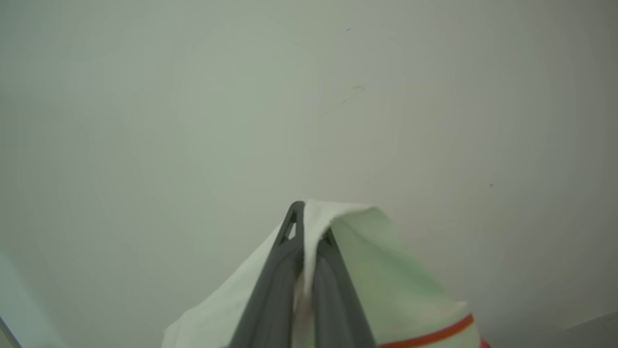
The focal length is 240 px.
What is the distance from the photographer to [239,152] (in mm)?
439

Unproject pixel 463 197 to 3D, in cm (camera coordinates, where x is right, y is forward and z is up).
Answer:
(27.9, 42.2, -4.4)

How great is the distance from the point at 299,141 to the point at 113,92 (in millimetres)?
359

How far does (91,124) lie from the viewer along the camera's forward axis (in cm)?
44.4

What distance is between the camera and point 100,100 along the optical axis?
0.437 metres

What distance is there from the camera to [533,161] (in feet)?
1.323

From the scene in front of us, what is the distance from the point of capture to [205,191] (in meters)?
0.460

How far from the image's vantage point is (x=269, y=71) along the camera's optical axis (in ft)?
1.359

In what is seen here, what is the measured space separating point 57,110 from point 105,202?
202 millimetres

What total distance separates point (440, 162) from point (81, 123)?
673 millimetres

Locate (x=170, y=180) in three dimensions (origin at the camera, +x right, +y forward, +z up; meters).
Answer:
(-0.265, 0.457, -0.013)

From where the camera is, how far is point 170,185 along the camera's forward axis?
0.460m

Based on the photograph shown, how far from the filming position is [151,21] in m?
0.414

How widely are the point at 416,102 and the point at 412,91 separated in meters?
0.019

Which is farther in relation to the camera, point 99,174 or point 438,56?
point 99,174

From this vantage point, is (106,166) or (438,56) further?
(106,166)

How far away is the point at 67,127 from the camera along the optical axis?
44.8 centimetres

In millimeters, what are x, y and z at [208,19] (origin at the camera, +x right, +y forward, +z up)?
(-173, 410, 269)

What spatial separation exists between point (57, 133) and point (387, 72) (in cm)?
64.1
